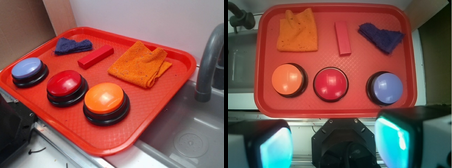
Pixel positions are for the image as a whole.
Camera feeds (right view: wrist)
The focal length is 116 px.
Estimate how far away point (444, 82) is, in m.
0.244
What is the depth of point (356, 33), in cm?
29.8
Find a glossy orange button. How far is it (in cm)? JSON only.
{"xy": [288, 79], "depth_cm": 25.7}
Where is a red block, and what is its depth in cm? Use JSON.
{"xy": [342, 38], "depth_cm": 28.3}
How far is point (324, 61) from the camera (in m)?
0.290
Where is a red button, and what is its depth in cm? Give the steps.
Position in the image: (330, 83)
Opposite edges: (318, 72), (343, 96)
Size in pixels = √((343 - 318)² + (96 - 72)²) = 35 px
Physical size ≈ 7.8 cm
Depth = focal length · physical size / size in pixels = 116 · 7.8 / 35 = 25.9 cm
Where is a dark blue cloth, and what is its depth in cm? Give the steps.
Position in the image: (382, 36)
Opposite edges: (365, 23), (397, 45)
Size in pixels = √((397 - 365)² + (45 - 23)²) = 39 px
Physical size ≈ 9.9 cm
Depth = focal length · physical size / size in pixels = 116 · 9.9 / 39 = 29.4 cm
